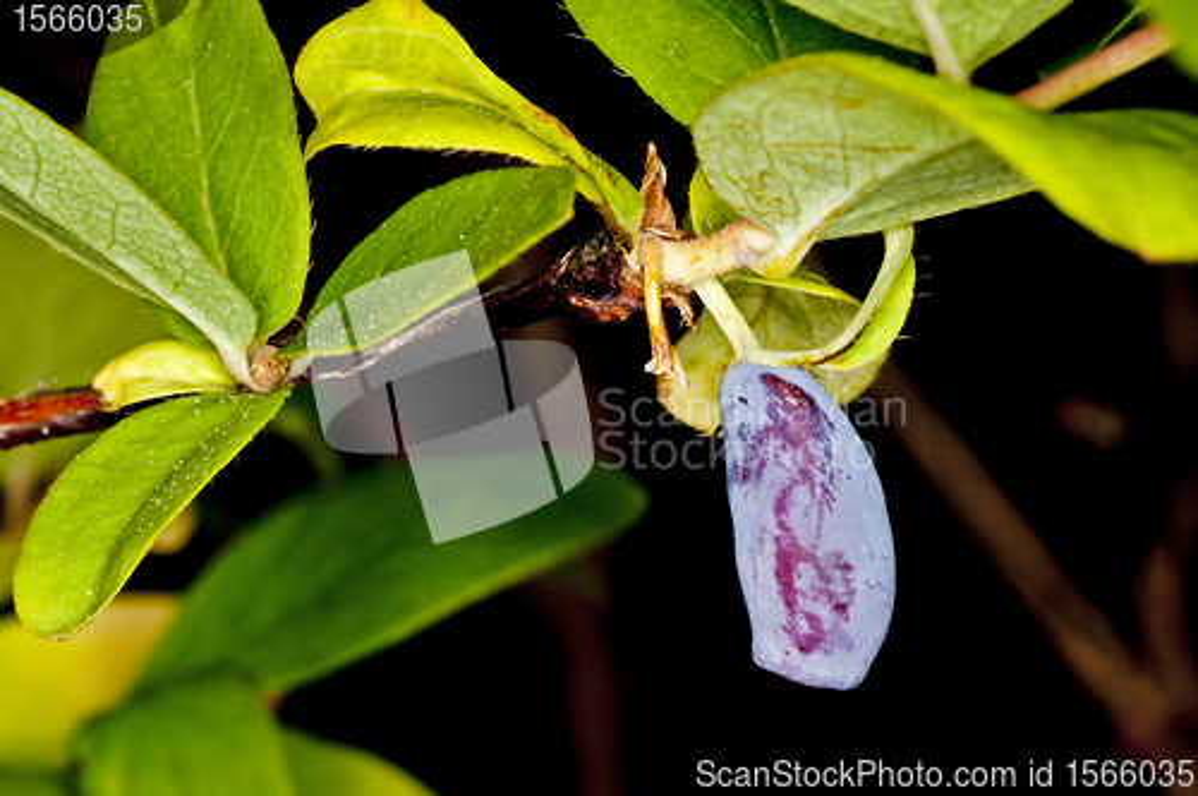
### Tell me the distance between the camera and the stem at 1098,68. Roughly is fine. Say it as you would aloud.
nine centimetres

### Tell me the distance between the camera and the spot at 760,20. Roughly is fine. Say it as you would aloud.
ten centimetres

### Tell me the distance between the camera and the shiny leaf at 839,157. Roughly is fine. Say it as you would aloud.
nine centimetres

